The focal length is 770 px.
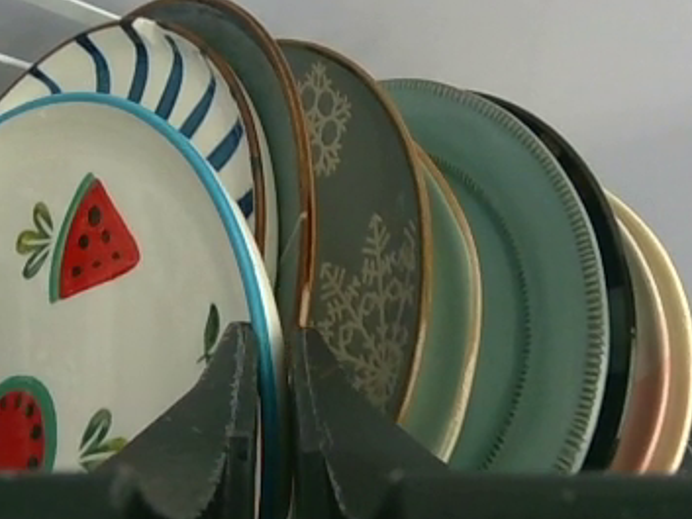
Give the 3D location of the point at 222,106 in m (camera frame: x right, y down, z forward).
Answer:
(-0.034, -0.043, 0.211)

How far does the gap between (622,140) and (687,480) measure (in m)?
0.475

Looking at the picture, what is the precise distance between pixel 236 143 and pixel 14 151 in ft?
0.203

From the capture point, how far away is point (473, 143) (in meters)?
0.295

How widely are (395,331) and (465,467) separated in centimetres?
7.9

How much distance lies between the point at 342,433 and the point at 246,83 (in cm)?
14.1

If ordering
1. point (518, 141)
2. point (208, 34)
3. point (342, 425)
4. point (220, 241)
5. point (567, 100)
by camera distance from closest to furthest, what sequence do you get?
point (342, 425) < point (220, 241) < point (208, 34) < point (518, 141) < point (567, 100)

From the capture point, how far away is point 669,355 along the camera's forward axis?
0.305 meters

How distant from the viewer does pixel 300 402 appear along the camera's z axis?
0.338 ft

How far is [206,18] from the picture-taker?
23.4 centimetres

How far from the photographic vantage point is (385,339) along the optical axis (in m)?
0.216

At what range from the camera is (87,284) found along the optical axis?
0.610ft

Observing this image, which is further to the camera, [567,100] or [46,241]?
[567,100]

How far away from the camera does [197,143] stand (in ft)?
0.690

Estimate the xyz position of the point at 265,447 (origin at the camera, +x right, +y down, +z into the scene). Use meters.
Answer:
(-0.013, 0.030, 0.121)

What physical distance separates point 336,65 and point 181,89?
56mm

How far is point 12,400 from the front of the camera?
19.3 centimetres

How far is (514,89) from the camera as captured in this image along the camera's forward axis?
427mm

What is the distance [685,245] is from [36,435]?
0.540 meters

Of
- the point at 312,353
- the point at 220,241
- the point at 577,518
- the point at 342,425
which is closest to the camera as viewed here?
the point at 577,518

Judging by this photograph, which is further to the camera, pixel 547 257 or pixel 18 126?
pixel 547 257

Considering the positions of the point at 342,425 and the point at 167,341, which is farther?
the point at 167,341

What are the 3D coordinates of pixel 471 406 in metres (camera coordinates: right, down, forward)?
(0.043, 0.051, 0.274)
